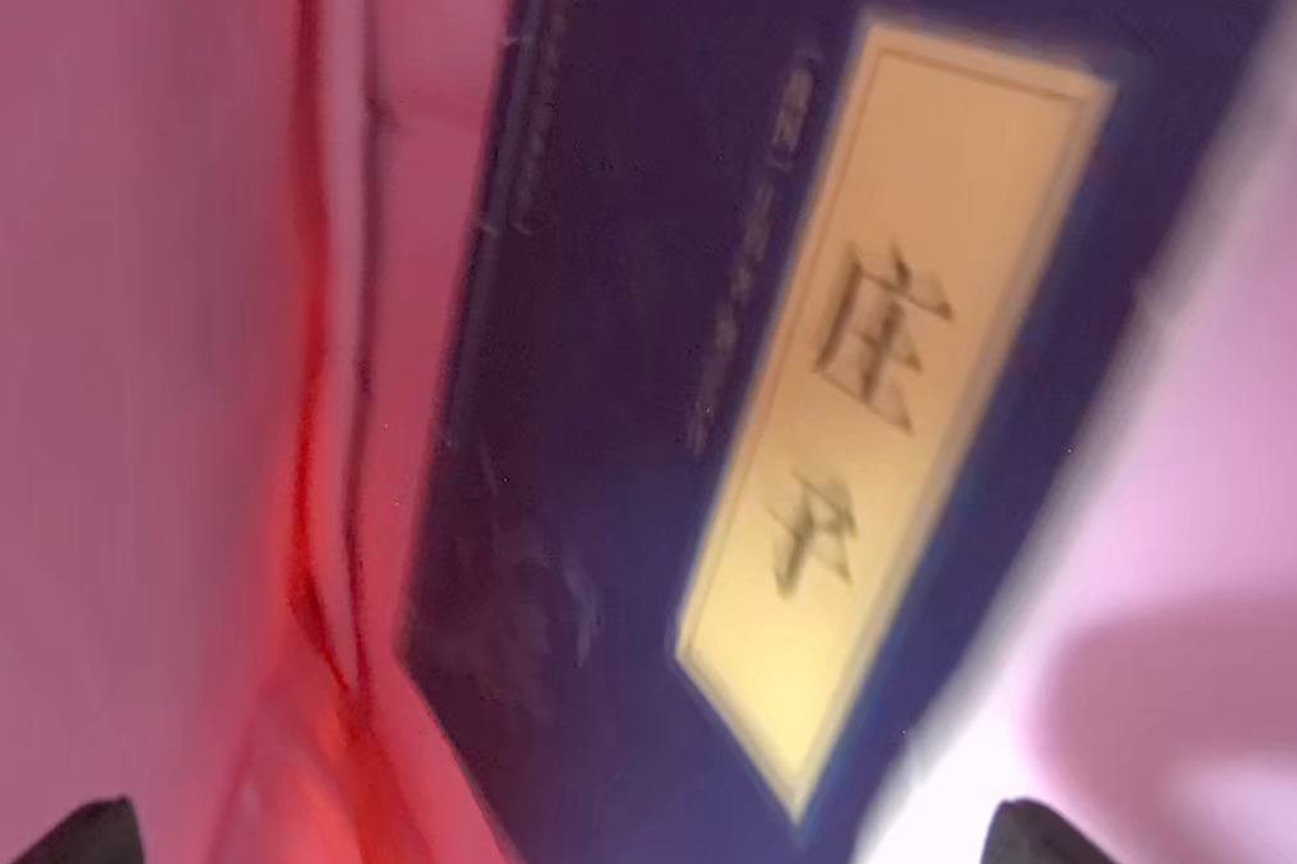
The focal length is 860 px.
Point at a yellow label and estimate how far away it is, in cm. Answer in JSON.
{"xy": [963, 127], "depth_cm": 8.7}
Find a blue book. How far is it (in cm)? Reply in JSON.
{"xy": [870, 101], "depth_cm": 9.5}
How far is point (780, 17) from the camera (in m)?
0.105
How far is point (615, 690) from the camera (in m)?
0.143
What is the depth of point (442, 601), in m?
0.195
